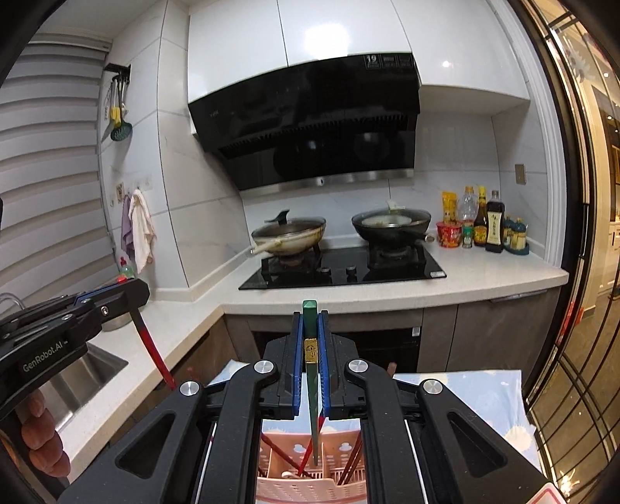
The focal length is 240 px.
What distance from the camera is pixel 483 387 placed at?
0.345 meters

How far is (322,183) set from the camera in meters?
1.126

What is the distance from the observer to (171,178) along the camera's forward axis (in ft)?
2.441

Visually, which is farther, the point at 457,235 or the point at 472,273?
the point at 457,235

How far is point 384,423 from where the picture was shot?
52 mm

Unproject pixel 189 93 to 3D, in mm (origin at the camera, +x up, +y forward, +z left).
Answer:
(723, 750, 527)

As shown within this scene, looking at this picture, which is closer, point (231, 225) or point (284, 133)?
point (284, 133)

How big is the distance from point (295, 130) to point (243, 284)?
648mm

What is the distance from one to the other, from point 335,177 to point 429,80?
63.4cm

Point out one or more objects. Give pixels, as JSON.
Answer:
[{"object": "green chopstick", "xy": [311, 372]}]

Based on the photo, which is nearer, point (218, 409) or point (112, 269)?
point (218, 409)

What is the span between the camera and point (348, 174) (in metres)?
1.075

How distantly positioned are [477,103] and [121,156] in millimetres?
1560

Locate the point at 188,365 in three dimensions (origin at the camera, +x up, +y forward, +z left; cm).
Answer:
(-31.1, 60.4, 36.7)

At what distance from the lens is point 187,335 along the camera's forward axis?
61.6 centimetres

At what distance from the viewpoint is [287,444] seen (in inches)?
9.29

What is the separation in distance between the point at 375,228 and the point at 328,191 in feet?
1.451

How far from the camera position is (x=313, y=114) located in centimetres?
76.5
